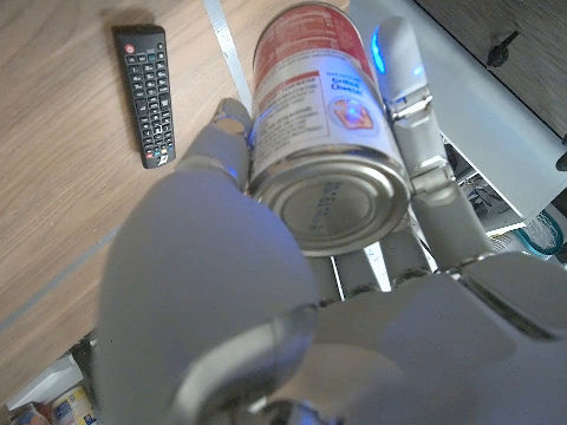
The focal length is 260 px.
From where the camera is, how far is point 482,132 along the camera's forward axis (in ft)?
4.605

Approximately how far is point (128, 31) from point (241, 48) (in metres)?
0.148

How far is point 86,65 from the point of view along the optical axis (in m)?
0.263

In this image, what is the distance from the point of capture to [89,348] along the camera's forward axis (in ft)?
2.504

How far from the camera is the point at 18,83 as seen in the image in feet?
0.788

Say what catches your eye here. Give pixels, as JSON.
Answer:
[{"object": "soup can", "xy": [321, 130]}]

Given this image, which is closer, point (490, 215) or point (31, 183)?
point (31, 183)

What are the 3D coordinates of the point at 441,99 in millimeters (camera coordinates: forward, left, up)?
(1493, -908, 593)

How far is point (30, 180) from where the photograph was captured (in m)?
0.308

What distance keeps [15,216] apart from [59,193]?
0.050 m

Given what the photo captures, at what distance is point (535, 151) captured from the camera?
1.331m

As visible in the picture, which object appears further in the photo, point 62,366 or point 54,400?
point 54,400

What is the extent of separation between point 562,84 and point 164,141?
5.386ft

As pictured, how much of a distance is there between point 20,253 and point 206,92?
326 millimetres

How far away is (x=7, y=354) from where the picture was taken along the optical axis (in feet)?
1.751

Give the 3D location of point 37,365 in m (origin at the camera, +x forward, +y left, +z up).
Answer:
(0.655, 0.604, -0.347)

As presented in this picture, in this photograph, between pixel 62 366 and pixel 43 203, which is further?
pixel 62 366

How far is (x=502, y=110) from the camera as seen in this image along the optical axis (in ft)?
4.594
